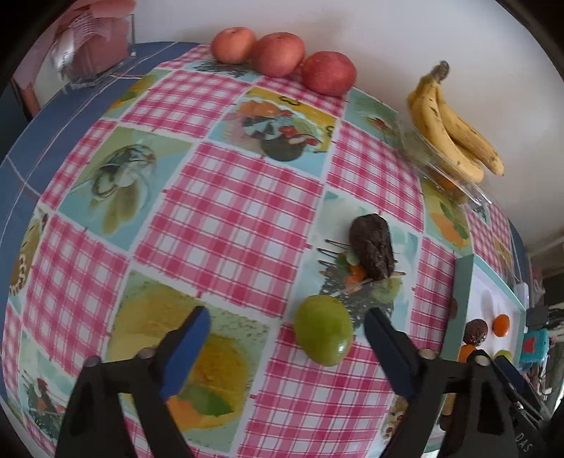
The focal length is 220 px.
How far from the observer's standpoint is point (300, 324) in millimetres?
125

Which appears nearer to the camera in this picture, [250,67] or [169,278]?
[169,278]

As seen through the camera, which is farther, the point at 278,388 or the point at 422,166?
the point at 422,166

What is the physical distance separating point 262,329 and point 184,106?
0.774ft

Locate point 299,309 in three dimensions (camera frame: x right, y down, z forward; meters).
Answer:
(0.008, 0.038, 0.130)

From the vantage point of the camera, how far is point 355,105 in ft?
0.853

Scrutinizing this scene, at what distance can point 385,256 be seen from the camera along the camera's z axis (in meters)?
0.159

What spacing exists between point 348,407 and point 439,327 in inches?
5.11

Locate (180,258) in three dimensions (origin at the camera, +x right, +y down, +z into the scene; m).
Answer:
(-0.076, 0.008, 0.143)

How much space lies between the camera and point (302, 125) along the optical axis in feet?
0.679

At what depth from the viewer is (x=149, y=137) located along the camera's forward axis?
164 mm

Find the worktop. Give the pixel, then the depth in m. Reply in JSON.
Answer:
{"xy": [226, 218], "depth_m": 0.160}

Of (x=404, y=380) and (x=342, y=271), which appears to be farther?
(x=342, y=271)

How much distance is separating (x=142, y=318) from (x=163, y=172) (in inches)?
4.73

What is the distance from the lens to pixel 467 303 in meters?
0.158

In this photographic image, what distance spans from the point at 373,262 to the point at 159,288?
0.525ft

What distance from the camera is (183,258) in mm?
144

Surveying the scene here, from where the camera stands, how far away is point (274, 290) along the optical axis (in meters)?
0.154
